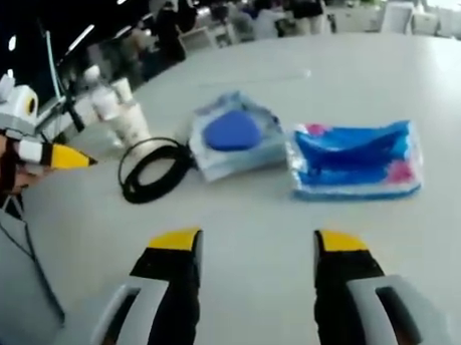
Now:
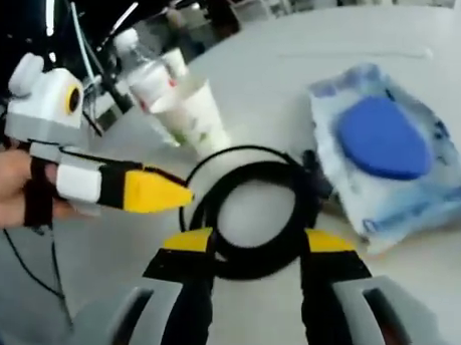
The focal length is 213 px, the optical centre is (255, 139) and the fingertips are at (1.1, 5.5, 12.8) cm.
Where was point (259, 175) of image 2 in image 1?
[164, 154]
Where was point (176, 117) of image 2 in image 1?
[119, 122]
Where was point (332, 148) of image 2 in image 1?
[200, 140]
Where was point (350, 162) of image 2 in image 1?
[208, 146]
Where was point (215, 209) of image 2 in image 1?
[137, 173]
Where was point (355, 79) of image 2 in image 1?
[224, 101]
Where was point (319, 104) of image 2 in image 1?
[198, 120]
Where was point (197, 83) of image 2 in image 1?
[134, 103]
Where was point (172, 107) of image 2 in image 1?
[117, 116]
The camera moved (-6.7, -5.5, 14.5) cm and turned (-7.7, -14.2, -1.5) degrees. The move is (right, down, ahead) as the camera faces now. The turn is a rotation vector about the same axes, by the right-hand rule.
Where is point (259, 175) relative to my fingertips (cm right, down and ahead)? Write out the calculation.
Match in image 1: (164, 154)
Lens distortion: small
With the camera's turn undone = (164, 154) rotated by (7.7, 14.2, 1.5) degrees = (222, 124)
Parallax in y = 124 - 175 = -51 px
Pixels from centre = 124 - 139 = -15 px
Depth = (focal length · move down - pixels from centre · move ahead) / parallax = (213 · (-5.5) - (-15) · 14.5) / (-51) = (-1171.5 - (-217.5)) / (-51) = -954 / (-51) = 18.7 cm
Right of the camera = (x - centre x) · depth / focal length = (259 - 255) · 18.7 / 213 = 0.4 cm
Down from the camera = (y - centre y) · depth / focal length = (175 - 139) · 18.7 / 213 = 3.2 cm
From the fingertips = (right, down, depth) - fingertips = (0.4, 3.2, 18.7) - (1.1, 5.5, 12.8) = (-0.7, -2.3, 5.9) cm
Would the fingertips close on that exact spot? no
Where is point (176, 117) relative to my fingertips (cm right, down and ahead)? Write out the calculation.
Match in image 1: (119, 122)
Lens distortion: too large to triangulate
Depth by eye ≈ 19.6 cm
Right of the camera ≈ -7.7 cm
Down from the camera ≈ -2.1 cm
From the fingertips = (right, down, depth) - fingertips = (-7.7, -2.1, 19.6) - (1.1, 5.5, 12.8) = (-8.8, -7.6, 6.8) cm
Would the fingertips close on that exact spot? no
